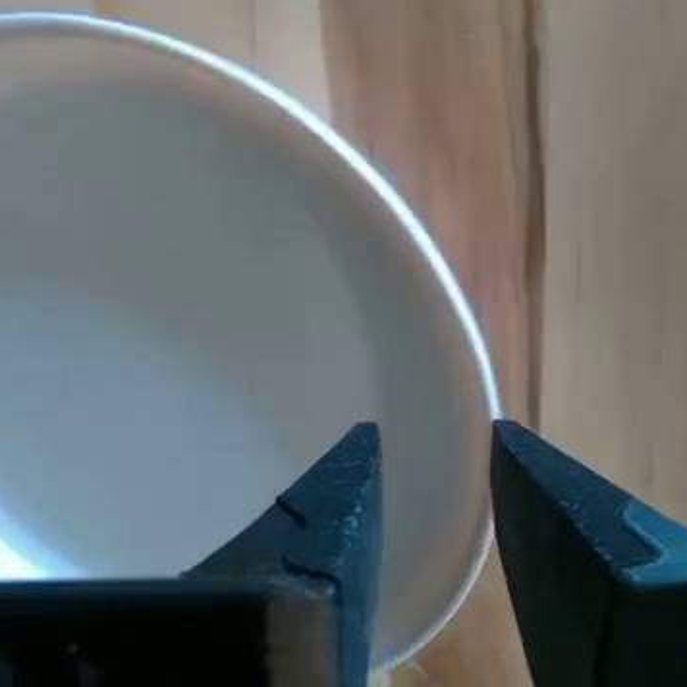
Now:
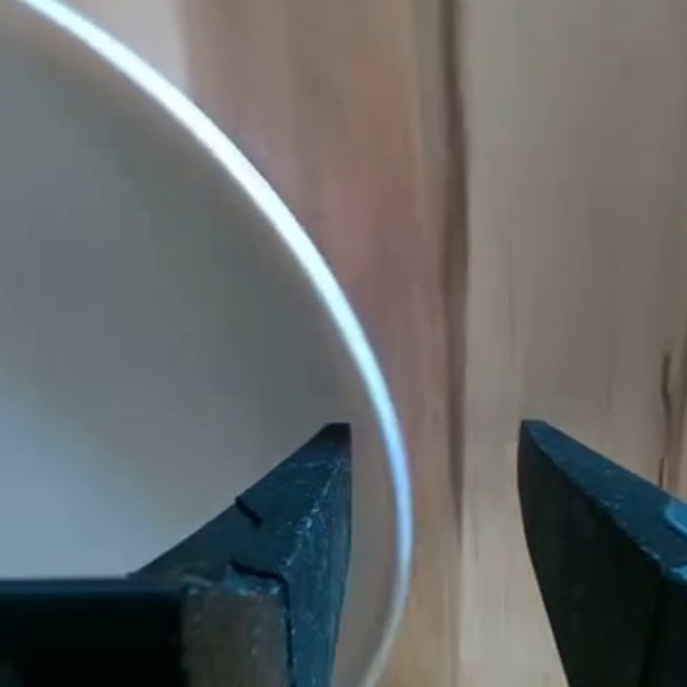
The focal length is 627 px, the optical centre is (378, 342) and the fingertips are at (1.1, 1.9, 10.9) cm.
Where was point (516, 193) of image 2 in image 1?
[583, 197]
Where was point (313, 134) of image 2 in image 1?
[426, 149]
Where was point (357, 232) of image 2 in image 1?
[459, 228]
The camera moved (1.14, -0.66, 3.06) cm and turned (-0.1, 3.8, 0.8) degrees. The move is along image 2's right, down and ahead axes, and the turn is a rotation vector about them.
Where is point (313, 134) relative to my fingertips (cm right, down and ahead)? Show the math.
Same point in image 1: (426, 149)
Lens distortion: small
Without the rotation = (426, 149) rotated by (0.1, -3.8, -0.8) degrees = (382, 148)
Parallax in x = 382 - 313 = 69 px
Pixels from centre = 382 - 378 = 4 px
Depth = (focal length * move right - pixels from centre * move ahead) / parallax = (627 * 1.14 - 4 * 3.06) / 69 = (714.78 - 12.24) / 69 = 702.54 / 69 = 10.2 cm
Right of the camera = (x - centre x) * depth / focal length = (313 - 378) * 10.2 / 627 = -1.1 cm
Down from the camera = (y - centre y) * depth / focal length = (134 - 342) * 10.2 / 627 = -3.4 cm
From the fingertips = (right, down, depth) - fingertips = (-1.1, -3.4, 10.2) - (1.1, 1.9, 10.9) = (-2.2, -5.3, -0.7) cm
Is that point where the fingertips would close? no
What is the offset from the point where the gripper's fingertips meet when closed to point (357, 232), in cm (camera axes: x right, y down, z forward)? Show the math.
Same point in image 1: (459, 228)
Lens distortion: small
Without the rotation = (459, 228) rotated by (0.1, -3.8, -0.8) degrees = (415, 227)
Parallax in x = 415 - 357 = 58 px
Pixels from centre = 415 - 378 = 37 px
Depth = (focal length * move right - pixels from centre * move ahead) / parallax = (627 * 1.14 - 37 * 3.06) / 58 = (714.78 - 113.22) / 58 = 601.56 / 58 = 10.4 cm
Right of the camera = (x - centre x) * depth / focal length = (357 - 378) * 10.4 / 627 = -0.3 cm
Down from the camera = (y - centre y) * depth / focal length = (232 - 342) * 10.4 / 627 = -1.8 cm
From the fingertips = (right, down, depth) - fingertips = (-0.3, -1.8, 10.4) - (1.1, 1.9, 10.9) = (-1.4, -3.7, -0.5) cm
Is that point where the fingertips would close? no
